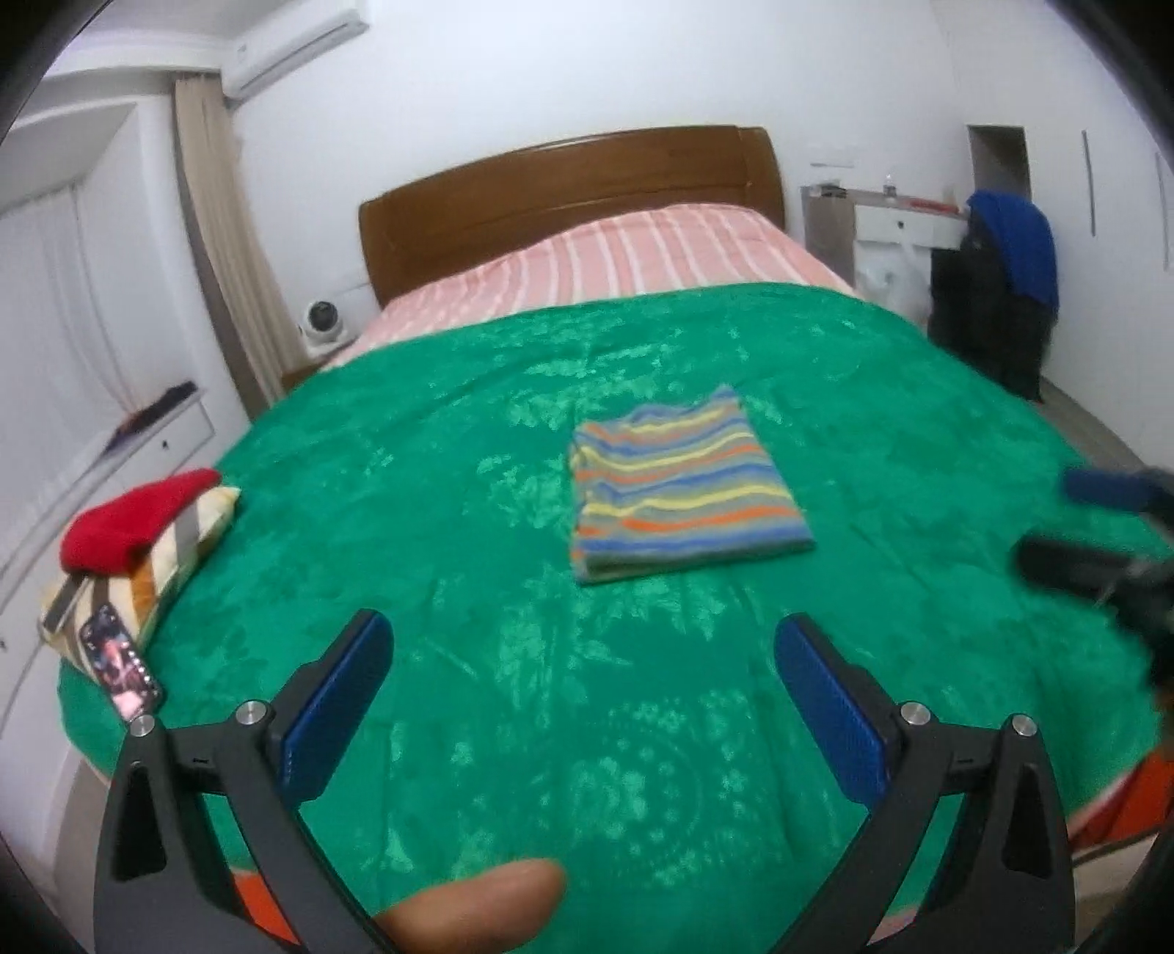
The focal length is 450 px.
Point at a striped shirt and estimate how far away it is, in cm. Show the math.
Pixel: (682, 487)
Edge pixels: (576, 498), (776, 466)
Apparent size = √((776 − 576)² + (498 − 466)²) = 203 px
Physical size ≈ 18.2 cm
Depth = focal length × physical size ÷ apparent size = 450 × 18.2 ÷ 203 = 40.3 cm
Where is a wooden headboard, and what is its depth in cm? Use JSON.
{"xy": [573, 197], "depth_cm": 152.4}
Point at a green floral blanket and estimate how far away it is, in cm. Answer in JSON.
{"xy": [513, 734], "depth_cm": 22.9}
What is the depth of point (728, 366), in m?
0.590
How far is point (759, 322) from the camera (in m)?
0.721
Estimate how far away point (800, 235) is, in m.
1.515
